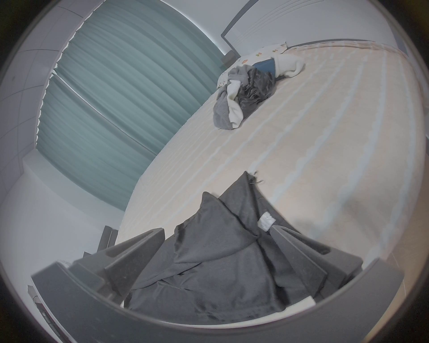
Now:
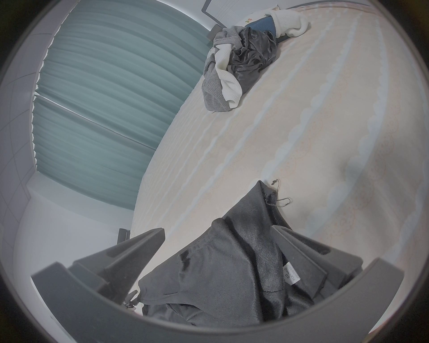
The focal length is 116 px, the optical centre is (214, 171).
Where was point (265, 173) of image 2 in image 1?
[251, 168]
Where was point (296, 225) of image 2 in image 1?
[266, 194]
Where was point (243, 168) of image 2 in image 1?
[237, 166]
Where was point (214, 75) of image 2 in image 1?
[225, 102]
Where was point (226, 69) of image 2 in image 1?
[234, 99]
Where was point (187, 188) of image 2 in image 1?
[192, 182]
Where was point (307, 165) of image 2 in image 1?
[275, 163]
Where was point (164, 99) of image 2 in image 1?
[173, 109]
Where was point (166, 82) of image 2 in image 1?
[178, 95]
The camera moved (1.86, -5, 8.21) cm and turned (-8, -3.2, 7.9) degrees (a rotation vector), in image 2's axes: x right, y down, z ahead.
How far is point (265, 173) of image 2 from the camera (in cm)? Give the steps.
Match in image 1: (251, 168)
Lens distortion: small
With the camera's turn undone = (251, 168) rotated by (8, 3.2, -7.9) degrees = (257, 146)
Shift in y = 146 - 173 = -27 px
Pixels from centre = 146 - 171 = -25 px
Depth = (focal length * move down - pixels from centre * move ahead) / shift = (116 * (-5) - (-25) * 8.21) / (-27) = (-580 - (-205.25)) / (-27) = -374.75 / (-27) = 13.9 cm
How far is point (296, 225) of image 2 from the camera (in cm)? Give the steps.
Match in image 1: (266, 194)
Lens distortion: too large to triangulate
Depth ~ 8.8 cm
